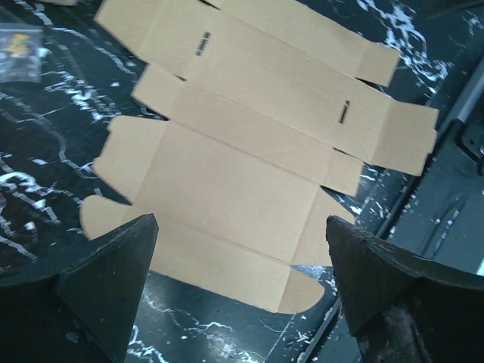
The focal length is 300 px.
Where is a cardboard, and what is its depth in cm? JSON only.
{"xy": [239, 218], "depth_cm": 30.3}
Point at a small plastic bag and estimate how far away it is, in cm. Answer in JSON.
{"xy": [20, 39], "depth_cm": 28.0}
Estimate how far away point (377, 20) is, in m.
0.36
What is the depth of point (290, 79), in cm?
33.1
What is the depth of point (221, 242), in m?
0.30
